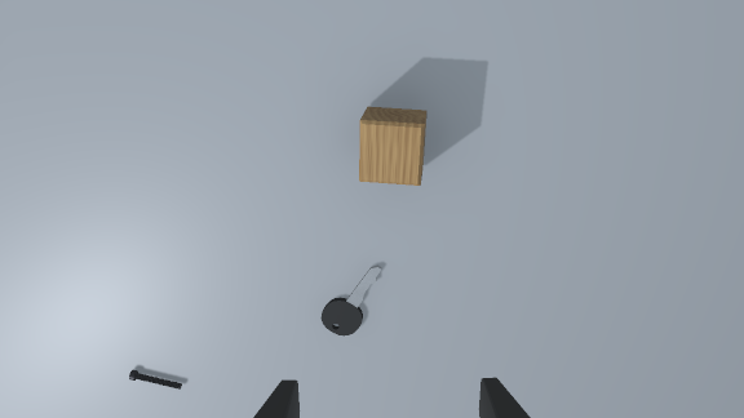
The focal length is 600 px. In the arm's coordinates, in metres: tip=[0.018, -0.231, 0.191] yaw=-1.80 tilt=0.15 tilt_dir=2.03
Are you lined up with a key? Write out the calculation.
Key: at (348, 307)
Going straight down, the gripper lands at: (422, 172)
Error right in the image ≈ -0.038 m
Error up in the image ≈ -0.077 m
Image right, in the arm's axes = (cos(yaw), sin(yaw)) = (cos(-1.80), sin(-1.80)) = (-0.227, -0.974)
Image up, in the arm's axes = (-sin(yaw), cos(yaw)) = (0.974, -0.227)
Move = error right × image right + error up × image up = -0.038 × (-0.227, -0.974) + (-0.077) × (0.974, -0.227) = (-0.066, 0.054) m
Target = tip + move = (0.018, -0.231) + (-0.066, 0.054) = (-0.048, -0.177) m
Distance to move = √((-0.066)² + 0.054²) = 0.085 m
Lined up (within 0.02 m)? 0.085 ≥ 0.02, so no
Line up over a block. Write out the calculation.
Block: at (392, 146)
Going straight down, the gripper lands at: (422, 172)
Error right in the image ≈ -0.012 m
Error up in the image ≈ 0.021 m
Image right, in the arm's axes = (cos(yaw), sin(yaw)) = (cos(-1.80), sin(-1.80)) = (-0.227, -0.974)
Image up, in the arm's axes = (-sin(yaw), cos(yaw)) = (0.974, -0.227)
Move = error right × image right + error up × image up = -0.012 × (-0.227, -0.974) + 0.021 × (0.974, -0.227) = (0.023, 0.007) m
Target = tip + move = (0.018, -0.231) + (0.023, 0.007) = (0.041, -0.224) m
Distance to move = √(0.023² + 0.007²) = 0.024 m
Lined up before the move (within 0.02 m)? 0.024 ≥ 0.02, so no
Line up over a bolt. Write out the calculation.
Bolt: at (154, 379)
Going straight down, the gripper lands at: (422, 172)
Error right in the image ≈ -0.158 m
Error up in the image ≈ -0.134 m
Image right, in the arm's axes = (cos(yaw), sin(yaw)) = (cos(-1.80), sin(-1.80)) = (-0.227, -0.974)
Image up, in the arm's axes = (-sin(yaw), cos(yaw)) = (0.974, -0.227)
Move = error right × image right + error up × image up = -0.158 × (-0.227, -0.974) + (-0.134) × (0.974, -0.227) = (-0.095, 0.184) m
Target = tip + move = (0.018, -0.231) + (-0.095, 0.184) = (-0.077, -0.047) m
Distance to move = √((-0.095)² + 0.184²) = 0.207 m
Lined up before the move (within 0.02 m)? 0.207 ≥ 0.02, so no
